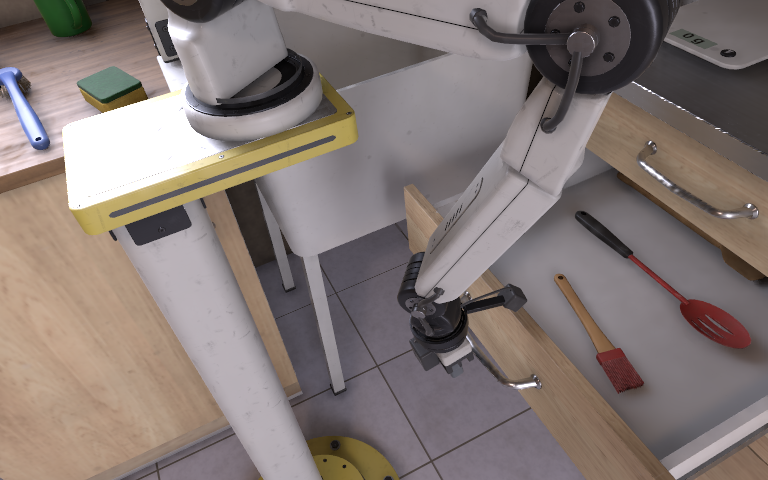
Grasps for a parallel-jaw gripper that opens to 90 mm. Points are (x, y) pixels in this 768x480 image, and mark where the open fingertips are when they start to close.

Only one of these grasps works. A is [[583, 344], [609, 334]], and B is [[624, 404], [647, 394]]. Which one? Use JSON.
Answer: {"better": "A", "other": "misses"}

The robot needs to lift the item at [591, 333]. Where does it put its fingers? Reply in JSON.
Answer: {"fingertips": [[577, 332], [602, 325]]}

